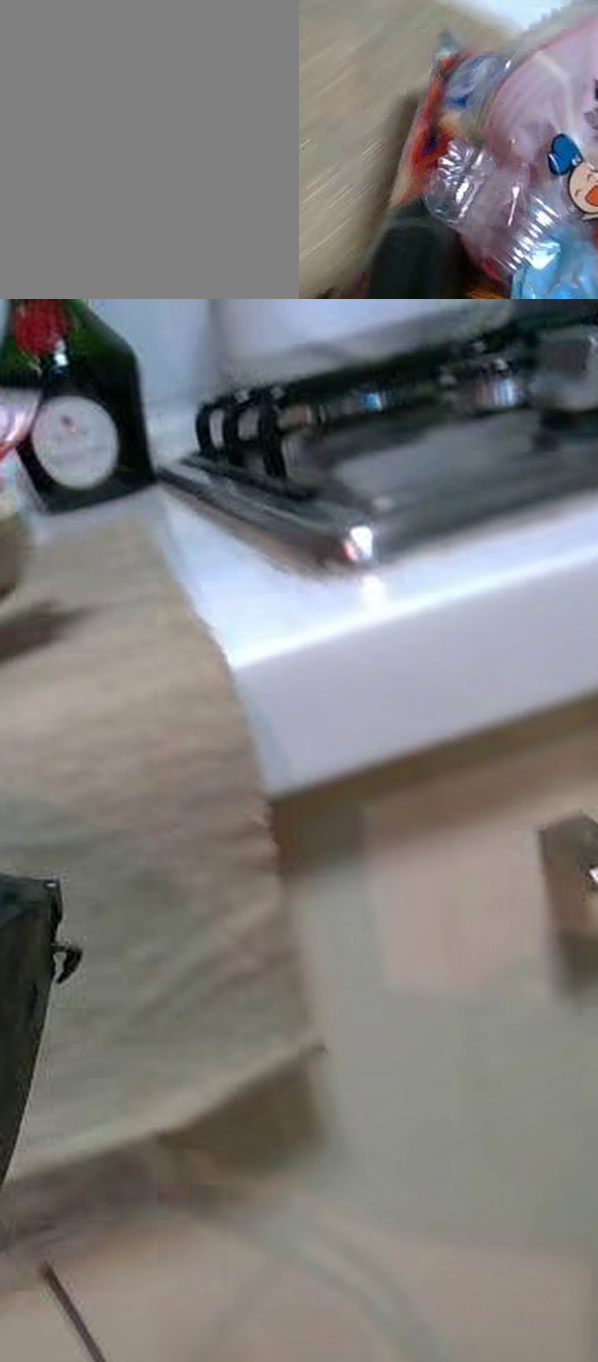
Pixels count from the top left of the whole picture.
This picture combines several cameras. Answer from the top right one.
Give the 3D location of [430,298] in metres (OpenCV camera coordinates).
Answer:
(-0.002, 0.017, 0.064)

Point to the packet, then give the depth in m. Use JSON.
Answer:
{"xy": [583, 243], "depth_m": 0.077}

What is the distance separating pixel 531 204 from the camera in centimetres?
7.7

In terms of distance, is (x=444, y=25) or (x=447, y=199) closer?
(x=447, y=199)

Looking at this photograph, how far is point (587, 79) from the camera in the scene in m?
0.081

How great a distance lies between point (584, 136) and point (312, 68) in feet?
0.467

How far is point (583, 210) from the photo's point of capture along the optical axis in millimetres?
78

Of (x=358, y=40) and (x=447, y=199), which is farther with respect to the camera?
(x=358, y=40)

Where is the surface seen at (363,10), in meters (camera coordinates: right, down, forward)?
(-0.032, -0.054, 0.221)

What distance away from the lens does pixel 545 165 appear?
0.258 ft

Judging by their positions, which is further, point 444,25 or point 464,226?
point 444,25

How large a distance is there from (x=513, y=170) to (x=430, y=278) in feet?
0.068

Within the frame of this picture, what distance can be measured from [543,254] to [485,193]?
0.039 feet

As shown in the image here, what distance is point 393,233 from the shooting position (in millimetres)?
76

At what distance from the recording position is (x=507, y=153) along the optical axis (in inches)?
3.13

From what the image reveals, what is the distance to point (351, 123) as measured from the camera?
184 millimetres

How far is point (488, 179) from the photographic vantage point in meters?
0.080
